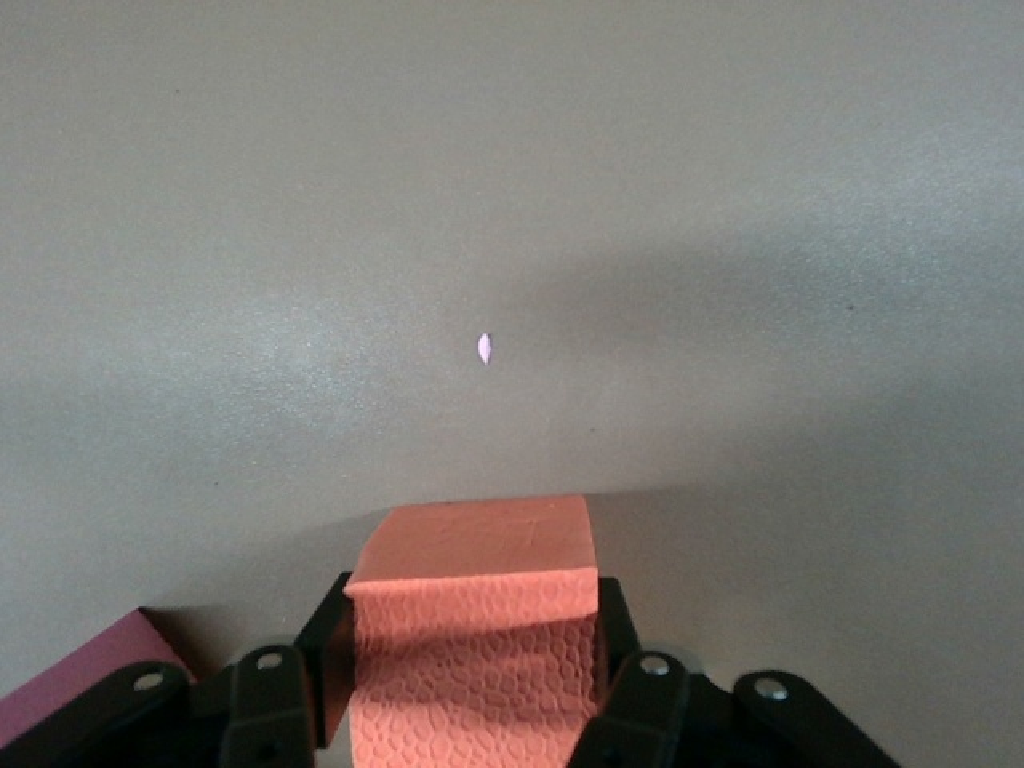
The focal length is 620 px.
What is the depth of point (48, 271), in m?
0.196
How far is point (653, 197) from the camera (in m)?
0.184
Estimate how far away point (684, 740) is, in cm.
10.2
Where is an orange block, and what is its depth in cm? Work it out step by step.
Position in the image: (474, 592)
Edges: (355, 636), (593, 630)
Size in the image = √((593 − 355)² + (636 − 630)²) = 238 px
Physical size ≈ 5.4 cm
Distance = focal length × physical size / size in the image = 620 × 5.4 / 238 = 14.1 cm
